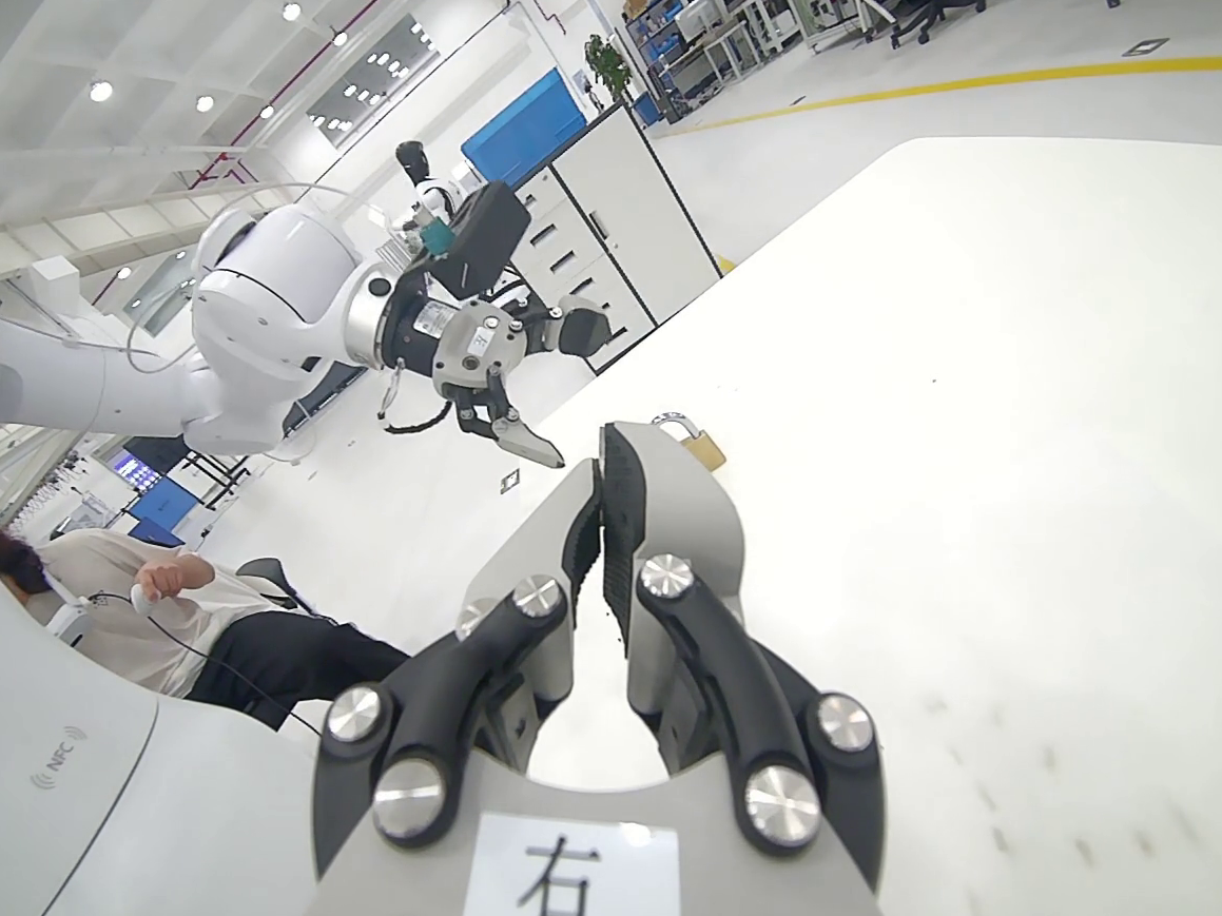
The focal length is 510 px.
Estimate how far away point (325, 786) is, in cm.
6.4
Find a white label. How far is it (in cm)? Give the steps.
Pixel: (545, 882)
Edge pixels: (471, 878), (679, 893)
Span in pixels = √((679 − 471)² + (893 − 878)²) = 209 px
Real span ≈ 2.2 cm
Distance from the camera = focal length × real span ÷ span in pixels = 510 × 2.2 ÷ 209 = 5.4 cm
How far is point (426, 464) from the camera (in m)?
3.32
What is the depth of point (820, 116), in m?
3.05
